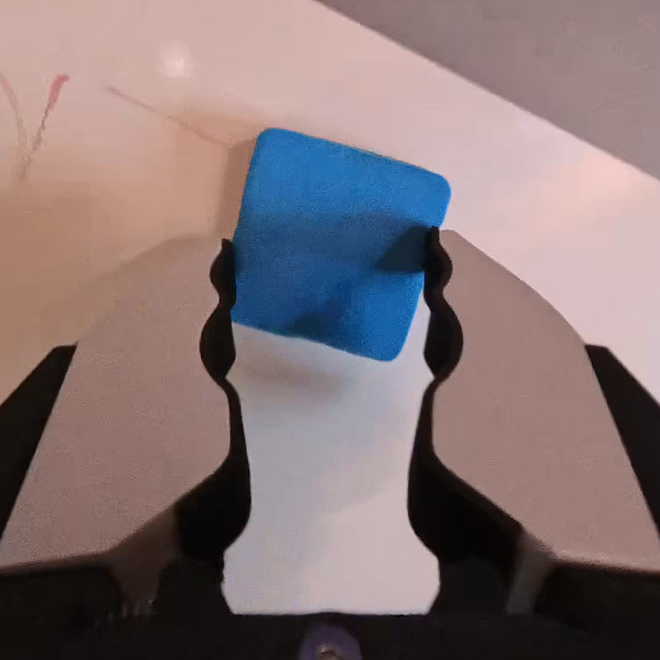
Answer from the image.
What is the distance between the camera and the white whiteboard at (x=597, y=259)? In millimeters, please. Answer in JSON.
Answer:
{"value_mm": 157}
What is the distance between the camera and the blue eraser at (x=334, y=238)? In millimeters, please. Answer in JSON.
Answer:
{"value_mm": 134}
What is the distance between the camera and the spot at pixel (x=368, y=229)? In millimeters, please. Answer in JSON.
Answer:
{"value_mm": 133}
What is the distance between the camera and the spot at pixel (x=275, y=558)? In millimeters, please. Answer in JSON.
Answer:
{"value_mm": 190}
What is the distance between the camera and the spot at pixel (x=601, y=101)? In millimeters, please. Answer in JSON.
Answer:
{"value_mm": 143}
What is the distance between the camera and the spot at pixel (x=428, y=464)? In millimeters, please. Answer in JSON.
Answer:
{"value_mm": 75}
